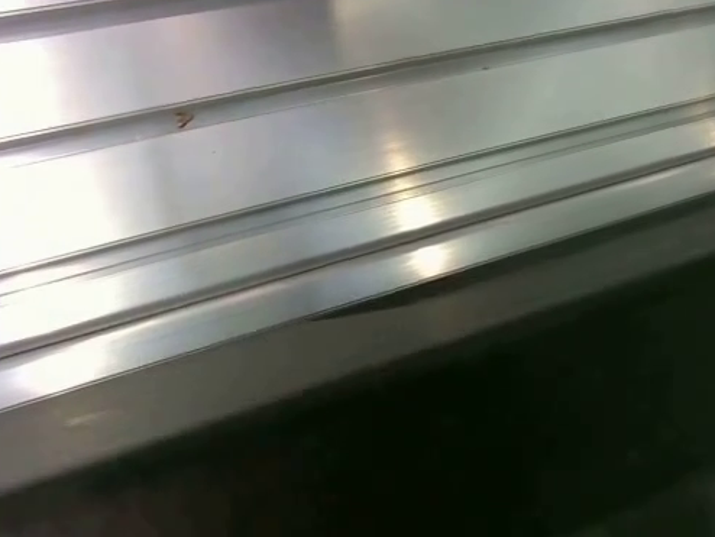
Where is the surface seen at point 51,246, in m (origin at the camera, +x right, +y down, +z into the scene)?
(-0.097, -0.007, 0.183)

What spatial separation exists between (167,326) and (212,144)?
0.209 ft

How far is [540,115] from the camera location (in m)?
0.228

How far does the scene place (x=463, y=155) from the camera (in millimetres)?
219

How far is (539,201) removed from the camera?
0.735 ft

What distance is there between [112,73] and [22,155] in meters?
0.039

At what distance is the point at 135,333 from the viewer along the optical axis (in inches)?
7.38

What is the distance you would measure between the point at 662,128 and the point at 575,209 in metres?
0.058

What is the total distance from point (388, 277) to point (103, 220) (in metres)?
0.098

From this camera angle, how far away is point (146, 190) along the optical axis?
192 mm

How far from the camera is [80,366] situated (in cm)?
18.2

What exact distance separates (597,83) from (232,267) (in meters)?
0.166

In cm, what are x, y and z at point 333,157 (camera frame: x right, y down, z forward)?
(-0.8, -4.0, 20.8)

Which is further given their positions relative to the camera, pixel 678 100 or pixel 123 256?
pixel 678 100

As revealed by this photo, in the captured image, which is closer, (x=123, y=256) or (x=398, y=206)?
(x=123, y=256)

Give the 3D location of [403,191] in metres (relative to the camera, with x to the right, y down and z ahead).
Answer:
(0.017, -0.028, 0.213)

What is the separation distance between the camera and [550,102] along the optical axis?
0.230 m

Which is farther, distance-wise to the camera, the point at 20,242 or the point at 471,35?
the point at 471,35

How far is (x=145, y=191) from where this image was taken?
192mm

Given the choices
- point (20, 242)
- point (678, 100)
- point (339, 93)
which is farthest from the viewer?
point (678, 100)

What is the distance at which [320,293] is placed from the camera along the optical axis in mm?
202

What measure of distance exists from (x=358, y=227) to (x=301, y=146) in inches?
1.38

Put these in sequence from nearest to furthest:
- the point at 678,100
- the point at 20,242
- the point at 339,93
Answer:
the point at 20,242 < the point at 339,93 < the point at 678,100
